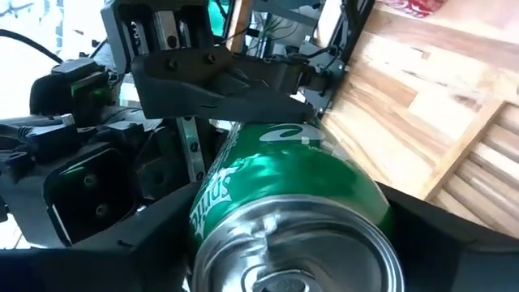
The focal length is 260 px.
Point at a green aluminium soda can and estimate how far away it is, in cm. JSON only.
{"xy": [290, 213], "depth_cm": 6.8}
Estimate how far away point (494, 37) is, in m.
0.341
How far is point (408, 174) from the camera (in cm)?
43.3
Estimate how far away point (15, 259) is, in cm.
3.5
